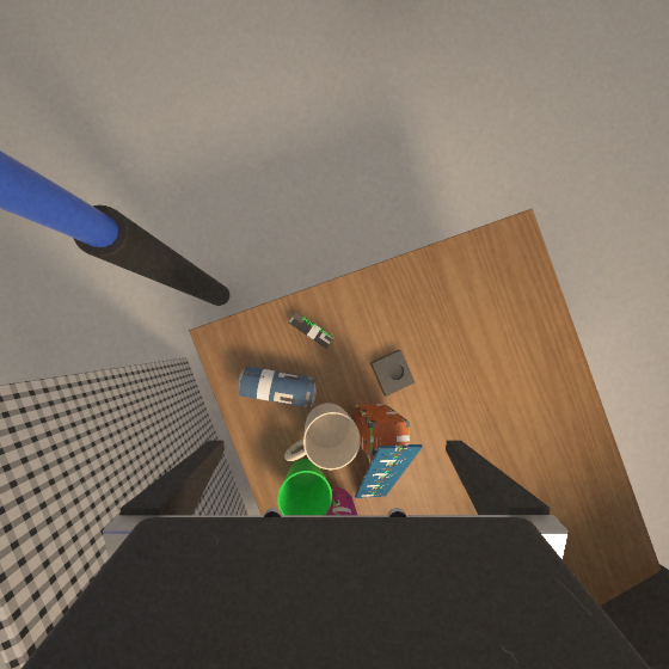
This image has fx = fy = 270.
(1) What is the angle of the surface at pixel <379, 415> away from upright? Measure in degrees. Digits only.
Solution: 0
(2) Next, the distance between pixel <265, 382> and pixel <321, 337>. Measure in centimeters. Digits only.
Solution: 13.0
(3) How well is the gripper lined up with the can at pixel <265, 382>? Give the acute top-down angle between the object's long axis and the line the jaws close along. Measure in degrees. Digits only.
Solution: 11
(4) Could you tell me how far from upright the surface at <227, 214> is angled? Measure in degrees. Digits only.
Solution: 90
